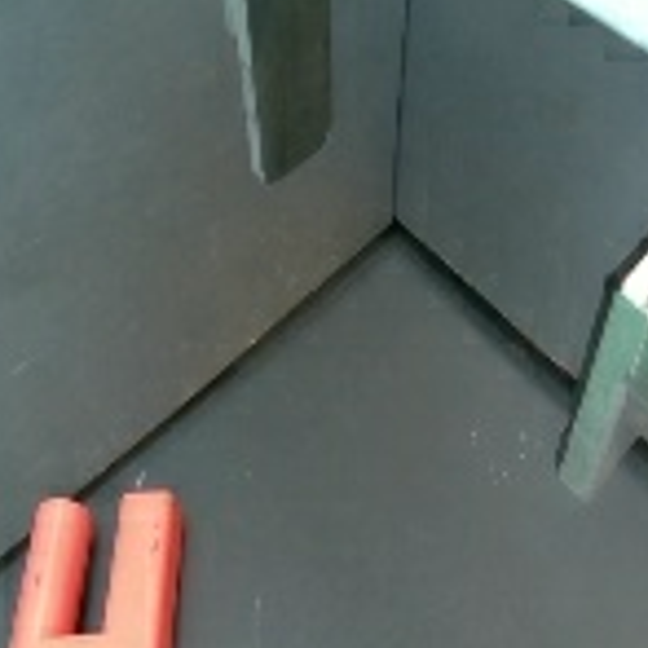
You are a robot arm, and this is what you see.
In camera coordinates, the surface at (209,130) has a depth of 36.3 centimeters.
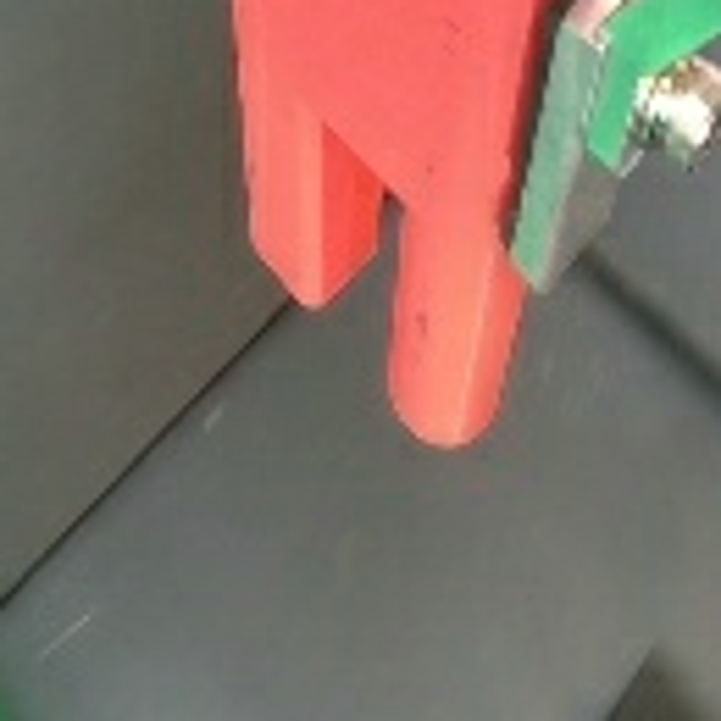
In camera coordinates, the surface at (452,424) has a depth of 18.0 centimeters.
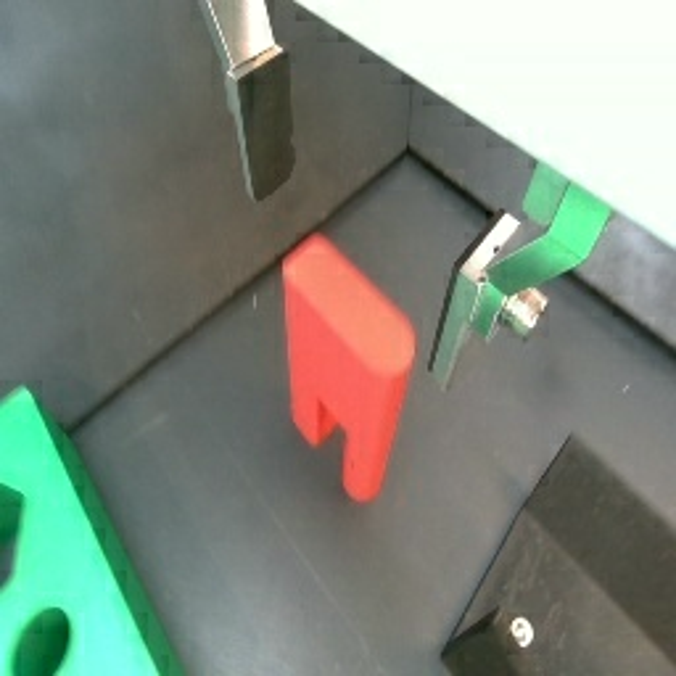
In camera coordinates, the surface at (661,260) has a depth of 28.1 centimeters.
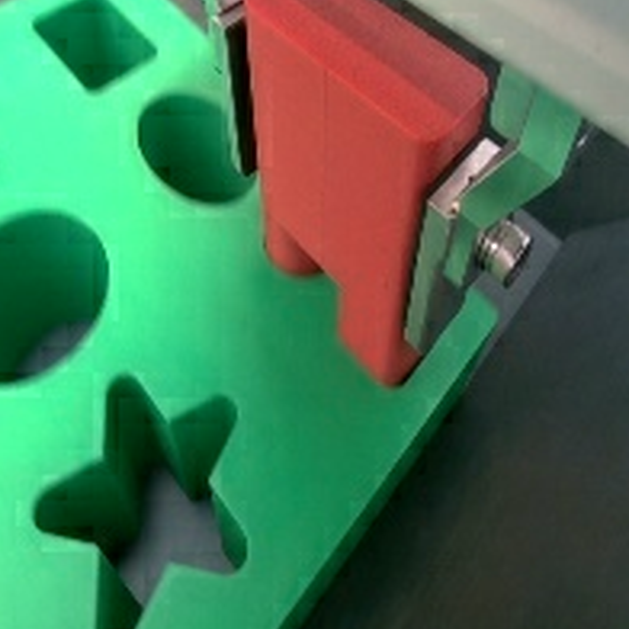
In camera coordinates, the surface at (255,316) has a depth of 16.1 centimeters.
